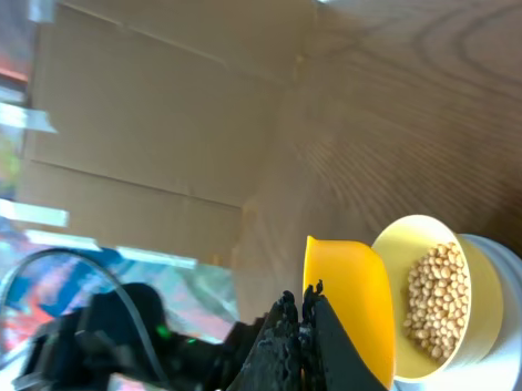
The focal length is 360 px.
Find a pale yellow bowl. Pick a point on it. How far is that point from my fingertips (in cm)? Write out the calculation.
Where the fingertips would meet: at (289, 329), depth ≈ 9.5 cm
Pale yellow bowl: at (418, 232), depth ≈ 29.9 cm
Forward = object depth - fingertip depth = 29.9 - 9.5 = 20.4 cm
Right of the fingertips ≈ 10.7 cm
Down from the fingertips ≈ -0.6 cm
Total distance = √(forward² + right² + down²) = √(20.4² + 10.7² + (-0.6)²) = 23.0 cm
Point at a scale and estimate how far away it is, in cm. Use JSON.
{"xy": [513, 372], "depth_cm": 22.8}
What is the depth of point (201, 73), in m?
0.921
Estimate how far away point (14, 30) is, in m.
0.802
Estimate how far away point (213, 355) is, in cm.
36.4
